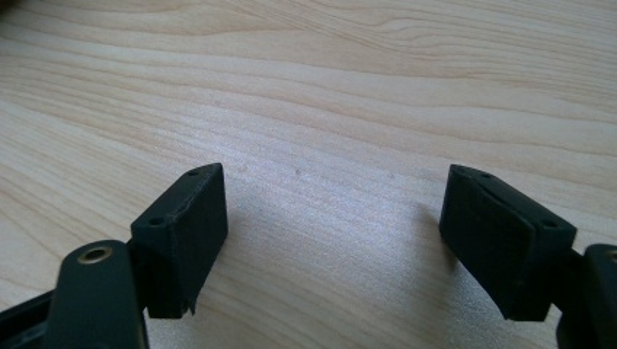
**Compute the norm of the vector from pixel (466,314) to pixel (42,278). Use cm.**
Just about 12.7 centimeters.

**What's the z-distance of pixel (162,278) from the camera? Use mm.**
Approximately 63 millimeters.

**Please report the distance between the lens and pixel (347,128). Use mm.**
About 122 millimeters.

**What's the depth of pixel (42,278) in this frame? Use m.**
It's 0.096 meters away.

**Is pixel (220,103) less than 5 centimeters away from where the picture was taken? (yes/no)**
No

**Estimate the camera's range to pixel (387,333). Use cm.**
Close to 8.9 centimeters.

